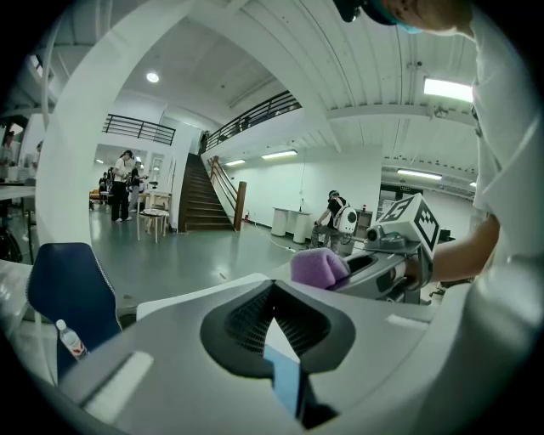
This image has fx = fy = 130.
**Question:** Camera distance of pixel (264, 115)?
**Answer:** 2794 millimetres

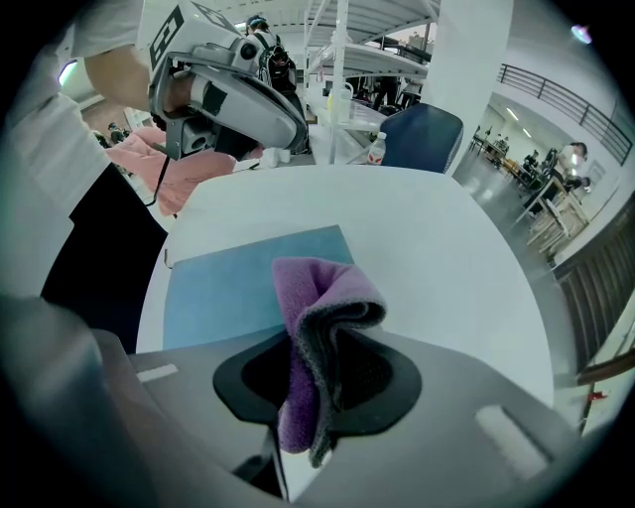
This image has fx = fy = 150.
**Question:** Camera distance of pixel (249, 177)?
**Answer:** 253 millimetres

